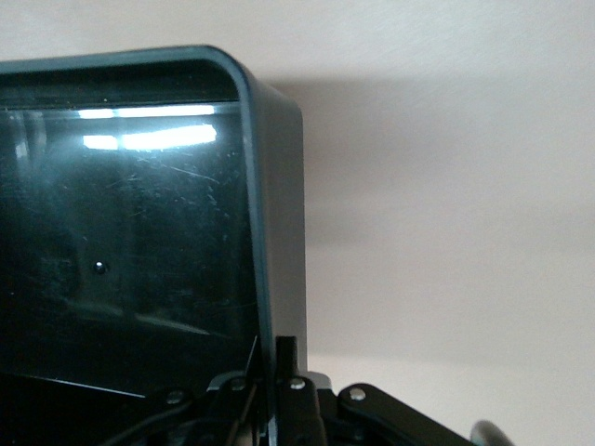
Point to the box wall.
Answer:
(270,233)

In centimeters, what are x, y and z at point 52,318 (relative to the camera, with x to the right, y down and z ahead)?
(-19.5, 7.4, 28.2)

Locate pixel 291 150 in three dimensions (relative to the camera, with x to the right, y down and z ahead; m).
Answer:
(-0.004, -0.032, 0.156)

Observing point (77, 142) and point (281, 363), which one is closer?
point (281, 363)

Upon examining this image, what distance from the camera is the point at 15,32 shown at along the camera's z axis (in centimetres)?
27.7

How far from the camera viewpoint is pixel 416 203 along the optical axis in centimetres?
29.2

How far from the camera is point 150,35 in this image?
266 millimetres

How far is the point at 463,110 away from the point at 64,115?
0.901 feet

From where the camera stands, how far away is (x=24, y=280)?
27.6 cm

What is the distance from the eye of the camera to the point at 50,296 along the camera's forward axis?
10.91 inches

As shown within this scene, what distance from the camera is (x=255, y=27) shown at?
25.5 cm

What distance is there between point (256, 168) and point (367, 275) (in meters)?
0.233

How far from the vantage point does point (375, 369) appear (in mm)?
367

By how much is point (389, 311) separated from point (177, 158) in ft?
0.759

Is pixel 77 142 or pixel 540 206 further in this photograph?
pixel 540 206

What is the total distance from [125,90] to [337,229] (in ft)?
0.633

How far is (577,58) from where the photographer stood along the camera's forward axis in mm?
238

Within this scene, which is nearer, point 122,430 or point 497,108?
point 122,430
